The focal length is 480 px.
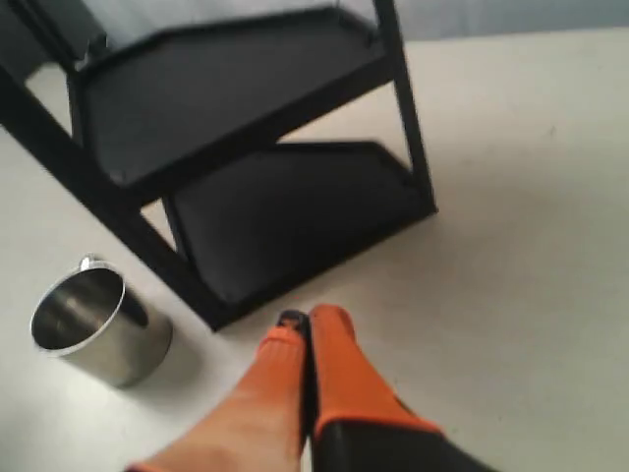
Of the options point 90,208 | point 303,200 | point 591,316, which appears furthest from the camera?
point 303,200

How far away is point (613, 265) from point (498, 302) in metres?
0.09

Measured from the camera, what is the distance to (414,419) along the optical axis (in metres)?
0.07

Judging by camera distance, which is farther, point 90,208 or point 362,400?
point 90,208

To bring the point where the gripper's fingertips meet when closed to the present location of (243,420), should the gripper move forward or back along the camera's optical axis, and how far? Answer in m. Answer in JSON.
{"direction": "back", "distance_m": 0.050}

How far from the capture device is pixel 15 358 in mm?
486

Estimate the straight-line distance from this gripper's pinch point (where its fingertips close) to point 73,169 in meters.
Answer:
0.21

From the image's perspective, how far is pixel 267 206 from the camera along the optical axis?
19.83 inches

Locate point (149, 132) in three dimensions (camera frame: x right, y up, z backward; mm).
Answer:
(-117, 59, -349)

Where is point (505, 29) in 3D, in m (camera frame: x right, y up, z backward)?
(0.246, 0.237, -0.626)

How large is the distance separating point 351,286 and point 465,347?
0.347 feet

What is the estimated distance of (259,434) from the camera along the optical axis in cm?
6.6

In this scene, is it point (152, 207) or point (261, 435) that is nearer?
point (261, 435)

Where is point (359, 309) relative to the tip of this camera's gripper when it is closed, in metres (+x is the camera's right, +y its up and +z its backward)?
(0.038, -0.045, -0.277)

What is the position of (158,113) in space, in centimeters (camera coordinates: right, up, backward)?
(-11.7, 7.6, -36.7)

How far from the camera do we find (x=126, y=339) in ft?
1.26

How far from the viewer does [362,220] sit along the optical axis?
450 mm

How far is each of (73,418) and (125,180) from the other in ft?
0.79

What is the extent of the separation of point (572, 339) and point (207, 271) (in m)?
0.31

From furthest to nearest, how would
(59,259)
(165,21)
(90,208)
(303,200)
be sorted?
(165,21)
(59,259)
(303,200)
(90,208)

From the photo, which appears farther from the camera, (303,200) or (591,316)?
(303,200)

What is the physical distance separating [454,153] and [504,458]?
28.0cm

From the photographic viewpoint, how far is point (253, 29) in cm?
42.4

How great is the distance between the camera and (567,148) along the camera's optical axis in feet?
1.44

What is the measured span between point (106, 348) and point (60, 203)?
350 mm

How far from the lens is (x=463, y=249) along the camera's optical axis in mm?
403

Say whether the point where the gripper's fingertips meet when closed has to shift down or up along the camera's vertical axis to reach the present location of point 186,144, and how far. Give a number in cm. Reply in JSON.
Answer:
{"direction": "up", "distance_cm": 7.9}
